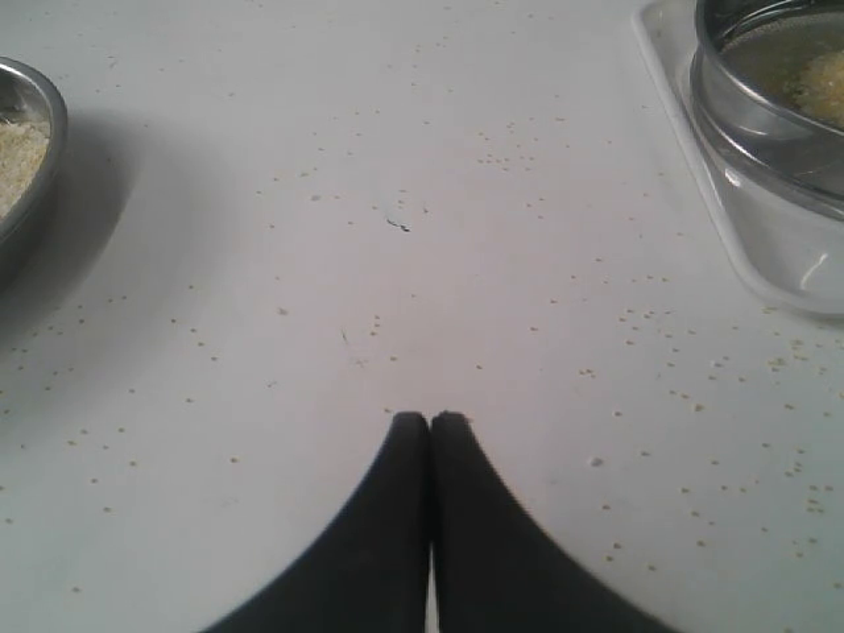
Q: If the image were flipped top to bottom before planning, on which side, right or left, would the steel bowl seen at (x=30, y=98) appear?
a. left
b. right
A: a.
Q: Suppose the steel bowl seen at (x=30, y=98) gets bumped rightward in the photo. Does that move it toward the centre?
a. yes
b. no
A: a.
